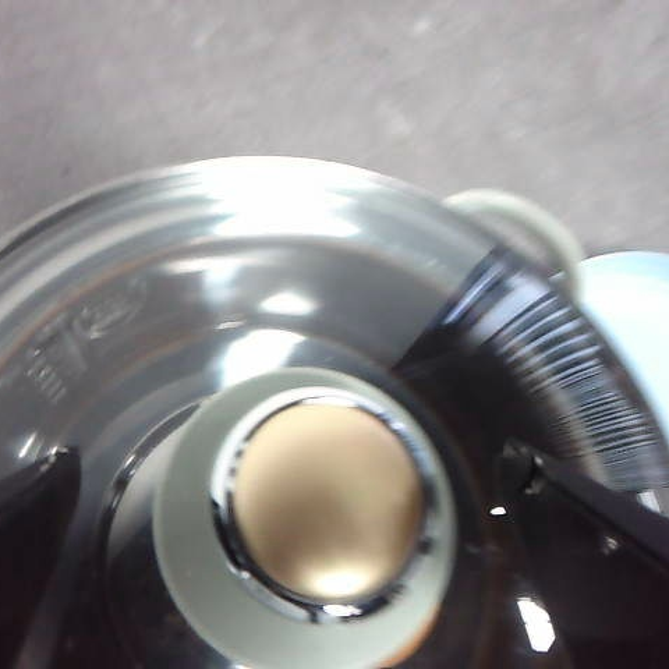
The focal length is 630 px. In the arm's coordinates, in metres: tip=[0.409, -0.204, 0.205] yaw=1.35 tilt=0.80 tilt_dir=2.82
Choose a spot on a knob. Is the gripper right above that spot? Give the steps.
Knob: pixel (324, 509)
Where the gripper would land: (290, 463)
Error right in the image ~ 0.007 m
Error up in the image ~ -0.009 m
Image right, in the arm's axes = (cos(yaw), sin(yaw)) = (cos(1.35), sin(1.35)) = (0.219, 0.976)
Image up, in the arm's axes = (-sin(yaw), cos(yaw)) = (-0.976, 0.219)
Move = error right * image right + error up * image up = 0.007 * (0.219, 0.976) + (-0.009) * (-0.976, 0.219) = (0.010, 0.005) m
Target = tip + move = (0.409, -0.204) + (0.010, 0.005) = (0.419, -0.199) m
Length of the move = sqrt(0.010**2 + 0.005**2) = 0.011 m
Lined up (within 0.02 m)? 0.011 < 0.02, so yes
